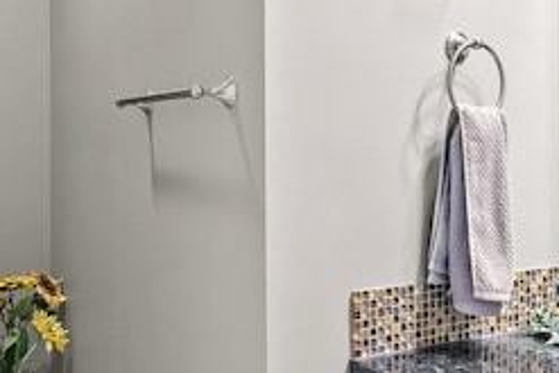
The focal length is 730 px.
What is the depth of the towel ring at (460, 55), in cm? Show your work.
Opposite edges: (455, 31), (455, 107)
Physical size ≈ 14.3 cm
Apparent size = 107 - 31 = 76 px
Depth = focal length × physical size / apparent size = 730 × 14.3 / 76 = 137.4 cm
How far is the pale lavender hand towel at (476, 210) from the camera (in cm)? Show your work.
Opposite edges: (470, 104), (470, 316)
Physical size ≈ 37.2 cm
Apparent size = 316 - 104 = 212 px
Depth = focal length × physical size / apparent size = 730 × 37.2 / 212 = 128.1 cm
